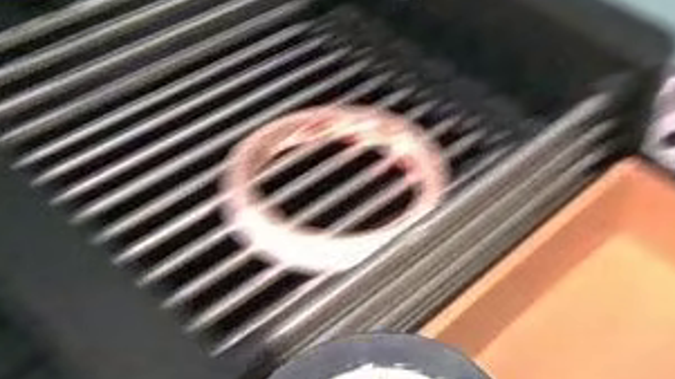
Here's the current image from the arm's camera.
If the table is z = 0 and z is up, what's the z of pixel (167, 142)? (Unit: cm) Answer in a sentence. Measured up from the table, pixel (167, 142) is at 1.6 cm.
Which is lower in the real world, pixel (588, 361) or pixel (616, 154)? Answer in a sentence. Of pixel (588, 361) and pixel (616, 154), pixel (588, 361) is lower.
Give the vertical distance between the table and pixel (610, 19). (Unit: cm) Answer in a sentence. Relative to the table, the height of pixel (610, 19) is 8.9 cm.
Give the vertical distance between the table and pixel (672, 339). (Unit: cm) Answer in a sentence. Pixel (672, 339) is 0.0 cm above the table.
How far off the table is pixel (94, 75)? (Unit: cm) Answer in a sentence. Measured up from the table, pixel (94, 75) is at 4.4 cm.
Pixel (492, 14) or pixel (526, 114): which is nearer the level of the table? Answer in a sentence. The one that's lower is pixel (526, 114).
